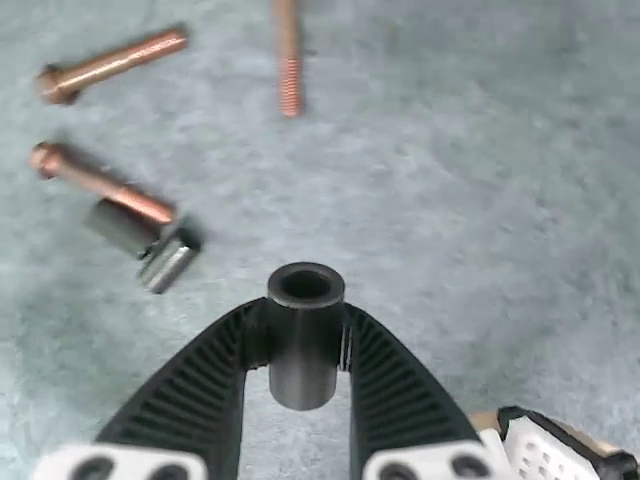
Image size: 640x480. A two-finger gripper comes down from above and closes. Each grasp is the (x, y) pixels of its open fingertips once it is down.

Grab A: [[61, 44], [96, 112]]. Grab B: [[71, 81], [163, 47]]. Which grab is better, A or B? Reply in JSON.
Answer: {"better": "A", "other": "too_narrow"}

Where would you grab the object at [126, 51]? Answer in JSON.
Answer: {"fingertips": [[106, 30], [130, 98]]}

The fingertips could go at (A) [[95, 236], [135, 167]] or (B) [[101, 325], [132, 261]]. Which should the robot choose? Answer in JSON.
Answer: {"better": "A", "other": "slips"}

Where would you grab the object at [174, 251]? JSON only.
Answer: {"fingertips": [[106, 248], [158, 176]]}

